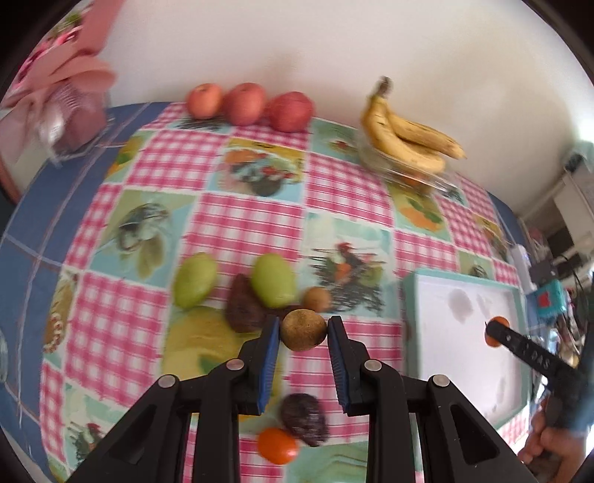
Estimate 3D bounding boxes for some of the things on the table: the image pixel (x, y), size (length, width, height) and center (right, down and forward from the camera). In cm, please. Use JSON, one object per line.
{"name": "dark wrinkled avocado", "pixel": [303, 415], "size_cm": [5.4, 3.2, 3.3], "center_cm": [0.4, 14.4, 14.4]}

